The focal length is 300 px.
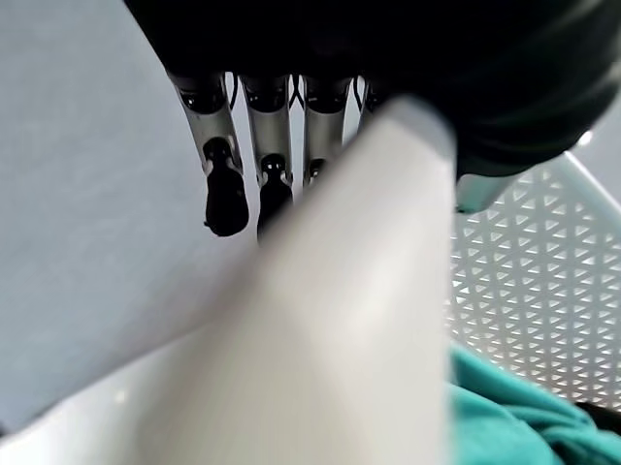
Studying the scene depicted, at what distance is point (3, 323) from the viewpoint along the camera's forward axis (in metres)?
0.602

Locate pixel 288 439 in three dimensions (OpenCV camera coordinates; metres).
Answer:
(-0.006, 0.043, 0.069)

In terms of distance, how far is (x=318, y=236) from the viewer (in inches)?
3.13

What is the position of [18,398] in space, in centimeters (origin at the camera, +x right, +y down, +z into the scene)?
(-59.0, 29.5, 59.3)

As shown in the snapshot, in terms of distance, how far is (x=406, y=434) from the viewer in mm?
113

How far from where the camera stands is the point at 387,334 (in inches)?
3.65

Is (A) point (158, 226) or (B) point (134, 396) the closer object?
(B) point (134, 396)

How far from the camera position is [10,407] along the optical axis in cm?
59.3

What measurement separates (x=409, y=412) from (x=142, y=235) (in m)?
0.621

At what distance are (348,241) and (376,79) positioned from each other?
3.8 cm

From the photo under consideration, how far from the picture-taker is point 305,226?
80mm

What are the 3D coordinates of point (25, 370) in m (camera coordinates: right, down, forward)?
(-0.576, 0.239, 0.596)

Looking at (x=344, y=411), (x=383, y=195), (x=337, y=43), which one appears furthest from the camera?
(x=337, y=43)

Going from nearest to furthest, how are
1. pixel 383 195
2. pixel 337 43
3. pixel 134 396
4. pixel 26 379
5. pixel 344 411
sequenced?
1. pixel 383 195
2. pixel 344 411
3. pixel 337 43
4. pixel 134 396
5. pixel 26 379

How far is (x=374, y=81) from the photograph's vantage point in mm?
66

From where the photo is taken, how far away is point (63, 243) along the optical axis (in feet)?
1.971

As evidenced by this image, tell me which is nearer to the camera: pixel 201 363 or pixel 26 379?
pixel 201 363

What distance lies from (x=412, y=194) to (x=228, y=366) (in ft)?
0.186

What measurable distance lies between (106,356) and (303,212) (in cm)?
68.4

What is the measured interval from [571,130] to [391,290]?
85 millimetres

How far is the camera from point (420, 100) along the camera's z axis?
61 mm

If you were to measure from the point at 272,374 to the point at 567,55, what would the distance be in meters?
0.120

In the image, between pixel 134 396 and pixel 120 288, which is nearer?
pixel 134 396
